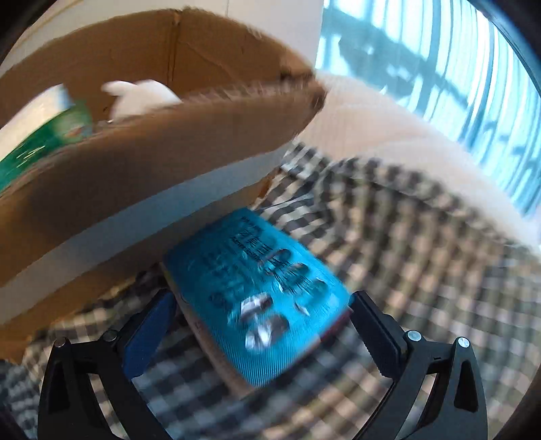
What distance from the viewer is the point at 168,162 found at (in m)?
0.063

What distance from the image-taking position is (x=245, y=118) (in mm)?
71

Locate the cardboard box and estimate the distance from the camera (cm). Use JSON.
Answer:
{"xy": [135, 162], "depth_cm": 5.2}

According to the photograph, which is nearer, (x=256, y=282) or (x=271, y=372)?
(x=271, y=372)

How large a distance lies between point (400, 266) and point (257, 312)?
9.9 cm

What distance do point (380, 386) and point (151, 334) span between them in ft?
0.404

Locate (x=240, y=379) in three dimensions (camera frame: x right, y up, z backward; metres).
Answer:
(-0.012, -0.070, -0.079)

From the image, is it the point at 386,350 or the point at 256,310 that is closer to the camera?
the point at 386,350

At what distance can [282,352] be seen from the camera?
0.083 m

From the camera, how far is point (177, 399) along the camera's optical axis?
82mm

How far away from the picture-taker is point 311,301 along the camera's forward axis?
0.099 meters

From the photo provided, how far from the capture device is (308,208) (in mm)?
175

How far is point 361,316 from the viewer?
0.087 m

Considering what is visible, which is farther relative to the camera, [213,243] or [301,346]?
[213,243]

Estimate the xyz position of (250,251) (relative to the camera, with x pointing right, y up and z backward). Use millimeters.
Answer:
(-9, -13, -120)

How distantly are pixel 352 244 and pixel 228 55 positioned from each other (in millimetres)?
185

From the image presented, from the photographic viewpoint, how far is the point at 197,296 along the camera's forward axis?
0.103m

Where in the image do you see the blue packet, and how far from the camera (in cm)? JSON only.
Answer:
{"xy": [257, 294], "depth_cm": 10.2}
